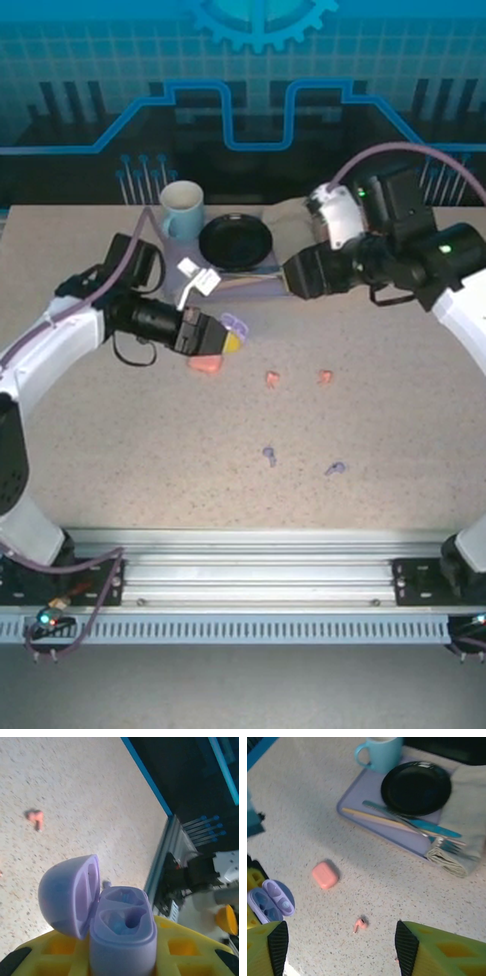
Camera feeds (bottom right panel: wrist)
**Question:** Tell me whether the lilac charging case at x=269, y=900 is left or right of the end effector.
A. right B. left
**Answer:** B. left

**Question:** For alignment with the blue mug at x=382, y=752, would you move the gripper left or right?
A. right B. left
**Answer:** A. right

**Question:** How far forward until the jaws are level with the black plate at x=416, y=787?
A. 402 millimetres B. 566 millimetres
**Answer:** A. 402 millimetres

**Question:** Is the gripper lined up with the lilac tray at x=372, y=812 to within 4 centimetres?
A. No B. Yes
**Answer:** A. No

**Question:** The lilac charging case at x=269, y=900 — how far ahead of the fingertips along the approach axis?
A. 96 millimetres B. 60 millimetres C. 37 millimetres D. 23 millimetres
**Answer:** A. 96 millimetres

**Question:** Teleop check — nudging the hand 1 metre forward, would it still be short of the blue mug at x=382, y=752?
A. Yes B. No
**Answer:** B. No

